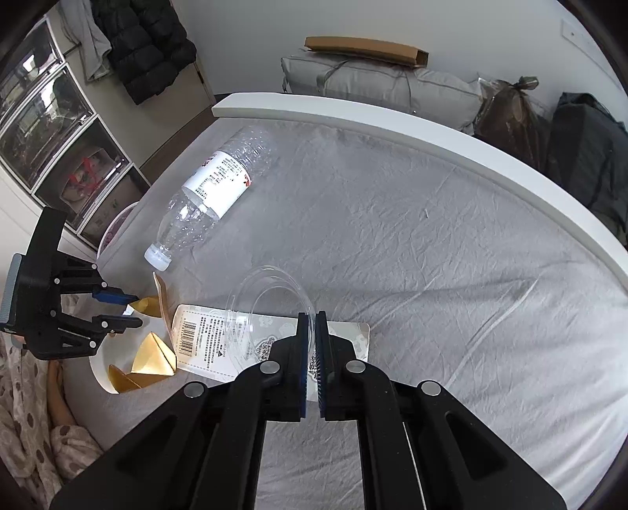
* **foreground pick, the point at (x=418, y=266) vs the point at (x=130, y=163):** The point at (x=418, y=266)
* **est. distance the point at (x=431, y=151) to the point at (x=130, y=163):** 1.040 m
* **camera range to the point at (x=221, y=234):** 0.267 m
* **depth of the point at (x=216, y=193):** 0.238 m
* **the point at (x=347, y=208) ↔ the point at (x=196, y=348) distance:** 0.213 m
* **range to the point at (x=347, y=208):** 0.253 m
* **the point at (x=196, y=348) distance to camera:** 0.209 m
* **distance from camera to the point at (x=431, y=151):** 0.259 m
